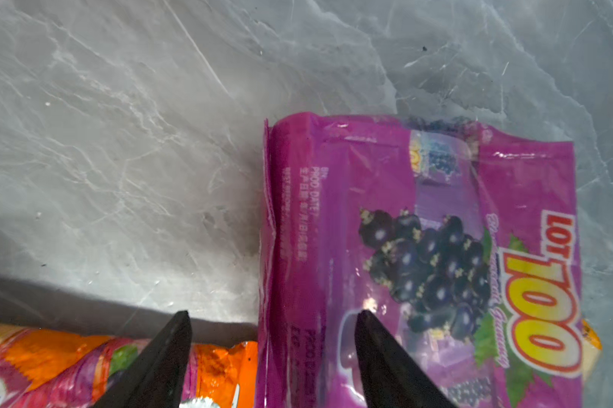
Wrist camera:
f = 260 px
Should the gripper go up or down in the onboard camera view so it's aimed squarely at the purple pack? Answer: up
How far is the purple pack displaced sideways from the gripper fingers, in centimeters? No need to be exact. Answer: 7 to the right
If the hand keeps moving straight where it points, how far until the fingertips are level with the purple pack, in centimeters? No need to be exact. Leave out the unit. Answer: 3
